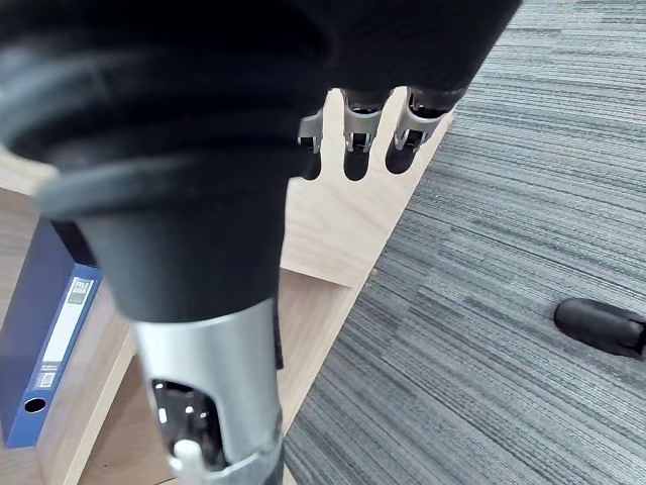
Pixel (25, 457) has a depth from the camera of 386 mm.
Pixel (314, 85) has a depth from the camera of 59 mm.
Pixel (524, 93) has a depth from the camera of 564 mm.
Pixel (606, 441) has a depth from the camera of 408 mm.
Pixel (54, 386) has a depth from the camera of 416 mm.
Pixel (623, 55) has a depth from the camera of 482 mm.
